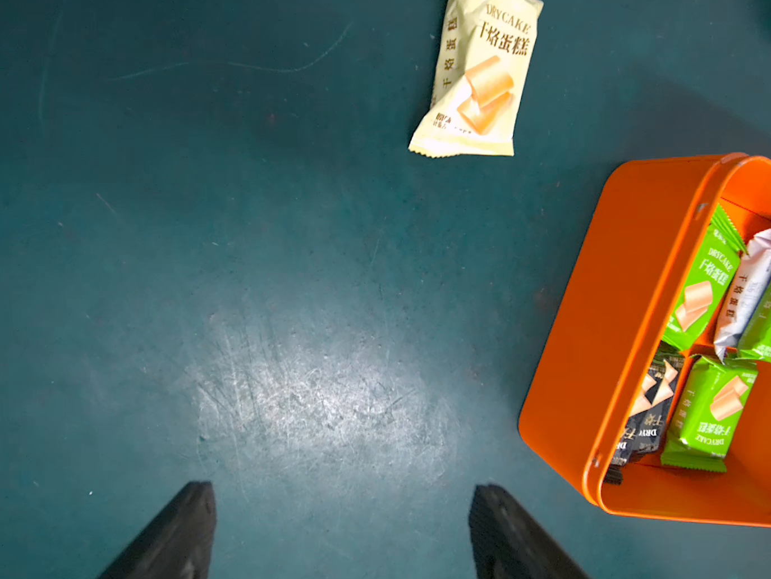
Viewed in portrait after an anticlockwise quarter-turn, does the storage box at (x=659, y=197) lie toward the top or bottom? Top
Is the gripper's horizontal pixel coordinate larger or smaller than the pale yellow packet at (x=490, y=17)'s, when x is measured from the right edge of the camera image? Larger
